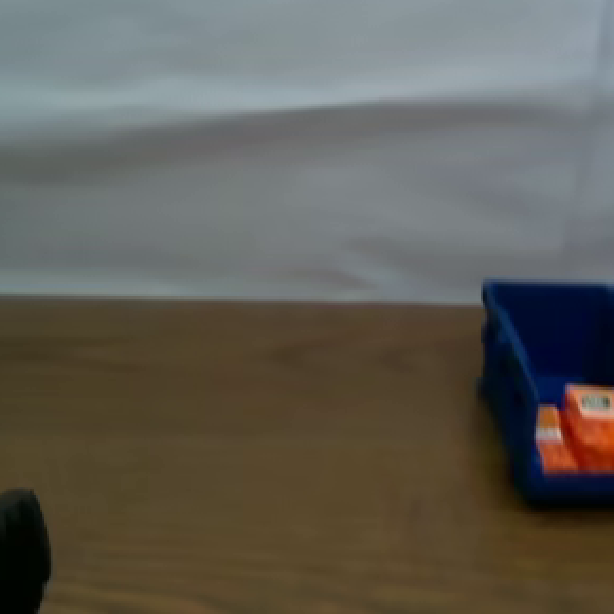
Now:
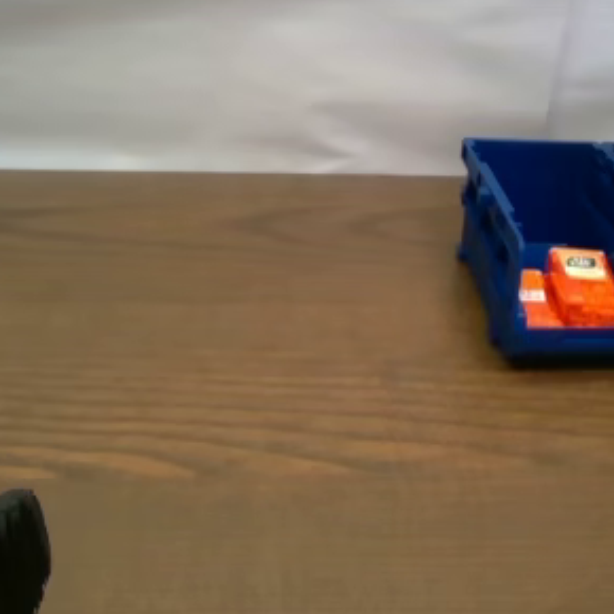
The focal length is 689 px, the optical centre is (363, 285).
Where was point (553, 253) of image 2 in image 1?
[569, 391]
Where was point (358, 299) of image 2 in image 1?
[384, 434]
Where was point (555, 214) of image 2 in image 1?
[571, 351]
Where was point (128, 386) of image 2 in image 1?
[167, 523]
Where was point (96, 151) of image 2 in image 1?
[141, 280]
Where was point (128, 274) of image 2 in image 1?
[168, 405]
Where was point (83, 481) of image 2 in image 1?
out of view
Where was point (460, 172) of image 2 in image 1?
[480, 307]
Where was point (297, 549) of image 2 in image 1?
out of view
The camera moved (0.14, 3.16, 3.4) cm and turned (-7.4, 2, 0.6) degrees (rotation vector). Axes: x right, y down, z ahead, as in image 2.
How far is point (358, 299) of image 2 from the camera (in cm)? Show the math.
Match in image 1: (384, 434)
Lens distortion: small
Corrected for the turn = (384, 434) rotated by (7.4, -2, -0.6) degrees = (361, 343)
Disparity in y = 343 − 299 = 44 px
Pixels from centre = 343 − 285 = 58 px
Depth = (focal length × move down − pixels from centre × move ahead) / disparity = (689 × 3.16 − 58 × 3.4) / 44 = (2177.24 − 197.2) / 44 = 1980.04 / 44 = 45.0 cm
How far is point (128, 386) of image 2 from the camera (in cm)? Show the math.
Match in image 1: (167, 523)
Lens distortion: small
Corrected for the turn = (167, 523) rotated by (7.4, -2, -0.6) degrees = (150, 431)
Disparity in y = 431 − 386 = 45 px
Pixels from centre = 431 − 285 = 146 px
Depth = (focal length × move down − pixels from centre × move ahead) / disparity = (689 × 3.16 − 146 × 3.4) / 45 = (2177.24 − 496.4) / 45 = 1680.84 / 45 = 37.4 cm
